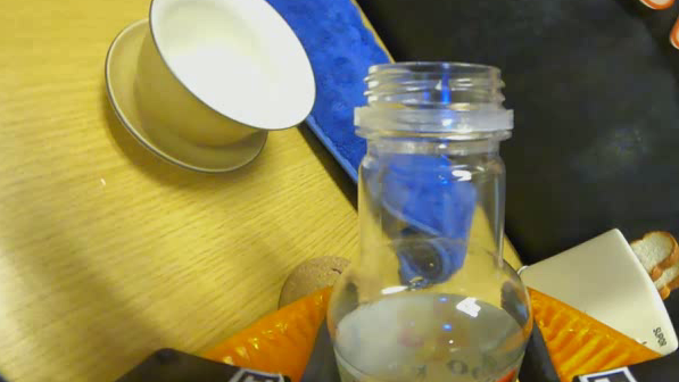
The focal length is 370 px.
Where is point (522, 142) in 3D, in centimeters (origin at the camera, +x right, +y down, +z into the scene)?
(23.1, -6.5, 41.6)

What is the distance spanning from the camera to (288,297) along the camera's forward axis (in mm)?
184

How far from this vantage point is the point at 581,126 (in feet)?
1.189

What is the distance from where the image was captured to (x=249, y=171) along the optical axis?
0.215 meters

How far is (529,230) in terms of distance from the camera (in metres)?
0.461

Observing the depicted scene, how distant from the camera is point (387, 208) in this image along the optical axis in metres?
0.085

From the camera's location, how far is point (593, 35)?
1.011 feet

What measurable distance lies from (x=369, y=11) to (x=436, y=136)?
46.8 centimetres

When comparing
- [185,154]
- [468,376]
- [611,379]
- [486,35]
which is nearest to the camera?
[611,379]

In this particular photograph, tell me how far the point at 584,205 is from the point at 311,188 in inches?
14.46

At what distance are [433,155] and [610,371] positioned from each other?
2.91 inches

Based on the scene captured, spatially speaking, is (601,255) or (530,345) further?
(601,255)

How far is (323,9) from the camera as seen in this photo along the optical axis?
0.327 meters

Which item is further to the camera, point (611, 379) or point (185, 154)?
point (185, 154)

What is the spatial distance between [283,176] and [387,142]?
0.160m

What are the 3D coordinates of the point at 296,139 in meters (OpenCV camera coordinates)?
(-0.032, -0.040, 0.258)

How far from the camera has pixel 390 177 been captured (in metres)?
0.082

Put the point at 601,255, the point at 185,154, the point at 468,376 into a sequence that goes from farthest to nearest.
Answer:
the point at 601,255 → the point at 185,154 → the point at 468,376

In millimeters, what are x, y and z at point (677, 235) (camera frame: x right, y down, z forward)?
(440, 99, 334)

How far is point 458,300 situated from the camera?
0.272ft

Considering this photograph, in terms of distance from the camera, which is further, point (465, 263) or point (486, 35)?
point (486, 35)

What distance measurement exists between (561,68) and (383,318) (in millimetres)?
411

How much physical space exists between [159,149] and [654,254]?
0.421 meters
